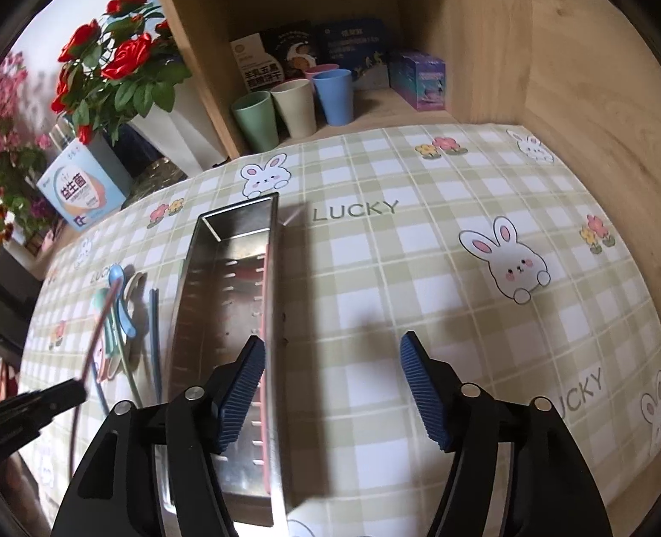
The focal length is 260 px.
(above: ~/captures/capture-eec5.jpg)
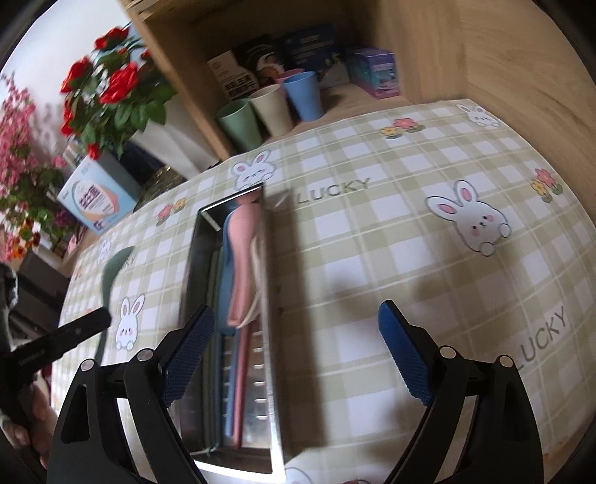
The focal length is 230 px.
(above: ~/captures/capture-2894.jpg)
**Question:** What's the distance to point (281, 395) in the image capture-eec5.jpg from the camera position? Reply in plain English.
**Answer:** Maybe 16.9 cm.

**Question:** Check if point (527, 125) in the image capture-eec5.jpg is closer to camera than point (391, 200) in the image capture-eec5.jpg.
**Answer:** no

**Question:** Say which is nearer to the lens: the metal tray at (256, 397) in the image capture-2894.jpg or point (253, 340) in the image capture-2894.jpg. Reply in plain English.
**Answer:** Going with the metal tray at (256, 397) in the image capture-2894.jpg.

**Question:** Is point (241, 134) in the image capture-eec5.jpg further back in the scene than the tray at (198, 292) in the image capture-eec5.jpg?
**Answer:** yes

